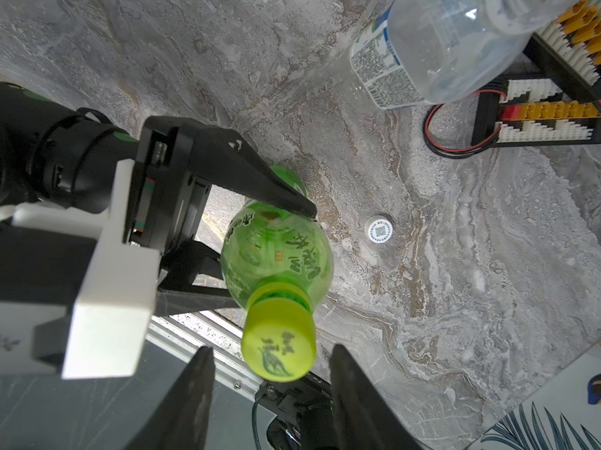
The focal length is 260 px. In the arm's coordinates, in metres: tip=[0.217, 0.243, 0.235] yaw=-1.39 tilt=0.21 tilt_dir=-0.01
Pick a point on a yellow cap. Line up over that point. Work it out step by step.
Yellow cap: pixel (278, 341)
Where the gripper would land: (274, 356)
Error right in the image ≈ 0.001 m
Error up in the image ≈ 0.007 m
Image right, in the arm's axes = (cos(yaw), sin(yaw)) = (cos(-1.39), sin(-1.39)) = (0.180, -0.984)
Image up, in the arm's axes = (-sin(yaw), cos(yaw)) = (0.984, 0.180)
Move = error right × image right + error up × image up = 0.001 × (0.180, -0.984) + 0.007 × (0.984, 0.180) = (0.007, 0.000) m
New position = tip + move = (0.217, 0.243) + (0.007, 0.000) = (0.224, 0.243) m
Length of the move = √(0.007² + 0.000²) = 0.007 m
Lined up to begin with (within 0.02 m)? 0.007 < 0.02, so yes
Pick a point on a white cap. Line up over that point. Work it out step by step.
White cap: pixel (378, 229)
Where the gripper would land: (274, 356)
Error right in the image ≈ 0.134 m
Error up in the image ≈ -0.022 m, after correcting for the viewing angle (in raw pixels, the point is above the landing spot)
Image right, in the arm's axes = (cos(yaw), sin(yaw)) = (cos(-1.39), sin(-1.39)) = (0.180, -0.984)
Image up, in the arm's axes = (-sin(yaw), cos(yaw)) = (0.984, 0.180)
Move = error right × image right + error up × image up = 0.134 × (0.180, -0.984) + (-0.022) × (0.984, 0.180) = (0.002, -0.136) m
New position = tip + move = (0.217, 0.243) + (0.002, -0.136) = (0.219, 0.107) m
Length of the move = √(0.002² + (-0.136)²) = 0.136 m
Lined up to begin with (within 0.02 m)? 0.136 ≥ 0.02, so no
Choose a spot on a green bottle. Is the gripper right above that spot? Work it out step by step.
Green bottle: pixel (275, 254)
Where the gripper would land: (274, 356)
Error right in the image ≈ 0.002 m
Error up in the image ≈ 0.023 m
Image right, in the arm's axes = (cos(yaw), sin(yaw)) = (cos(-1.39), sin(-1.39)) = (0.180, -0.984)
Image up, in the arm's axes = (-sin(yaw), cos(yaw)) = (0.984, 0.180)
Move = error right × image right + error up × image up = 0.002 × (0.180, -0.984) + 0.023 × (0.984, 0.180) = (0.023, 0.002) m
New position = tip + move = (0.217, 0.243) + (0.023, 0.002) = (0.240, 0.245) m
Length of the move = √(0.023² + 0.002²) = 0.023 m
Lined up (within 0.02 m)? 0.023 ≥ 0.02, so no
